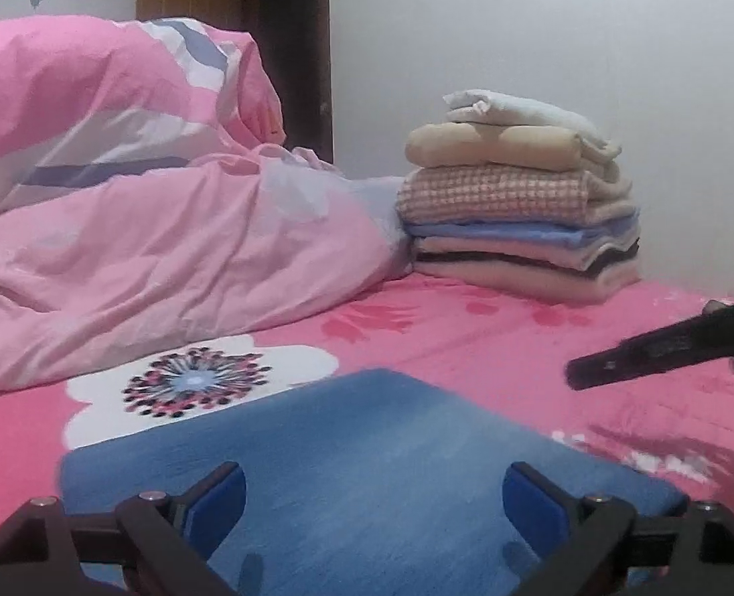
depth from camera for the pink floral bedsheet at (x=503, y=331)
50.4 cm.
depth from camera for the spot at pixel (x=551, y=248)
57.2 cm.
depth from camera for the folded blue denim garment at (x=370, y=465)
22.5 cm.
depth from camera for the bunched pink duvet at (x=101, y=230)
52.9 cm.
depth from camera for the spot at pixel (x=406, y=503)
19.9 cm.
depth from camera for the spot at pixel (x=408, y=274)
73.5 cm.
